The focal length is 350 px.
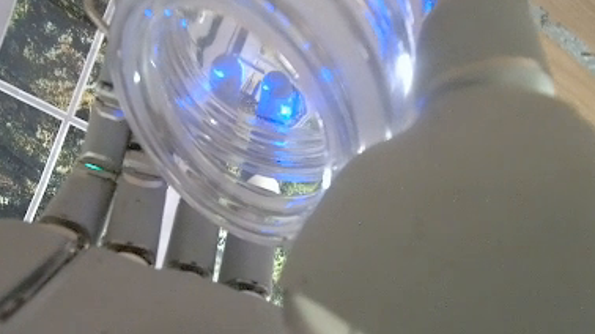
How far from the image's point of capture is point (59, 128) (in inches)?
18.28

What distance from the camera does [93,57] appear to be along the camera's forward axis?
0.47 m

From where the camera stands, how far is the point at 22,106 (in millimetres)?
446

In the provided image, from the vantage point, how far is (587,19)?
1.154 ft

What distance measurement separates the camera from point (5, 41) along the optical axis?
432mm

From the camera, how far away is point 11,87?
43.9 centimetres

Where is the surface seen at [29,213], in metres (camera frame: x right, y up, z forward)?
(-0.401, -0.063, 0.461)

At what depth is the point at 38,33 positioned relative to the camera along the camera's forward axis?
1.457 ft

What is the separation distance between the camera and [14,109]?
443 mm

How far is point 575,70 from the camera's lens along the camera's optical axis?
1.368ft

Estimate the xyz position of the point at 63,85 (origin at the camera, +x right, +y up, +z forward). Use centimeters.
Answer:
(-33.6, 10.9, 46.1)
